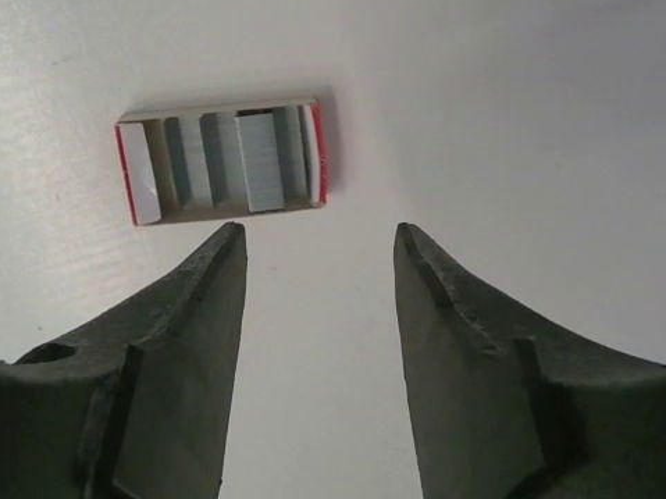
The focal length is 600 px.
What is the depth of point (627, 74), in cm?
20.8
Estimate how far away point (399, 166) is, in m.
0.22
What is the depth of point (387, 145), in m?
0.21
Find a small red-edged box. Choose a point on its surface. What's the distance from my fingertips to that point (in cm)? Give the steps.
Where the fingertips would meet: at (319, 235), depth: about 14.9 cm
Small red-edged box: at (224, 161), depth: about 21.1 cm
Forward = object depth - fingertip depth = 21.1 - 14.9 = 6.2 cm
Right of the fingertips: about -3.4 cm
Down from the fingertips: about -1.9 cm
Total distance = sqrt(forward^2 + right^2 + down^2) = sqrt(6.2^2 + (-3.4)^2 + (-1.9)^2) = 7.3 cm
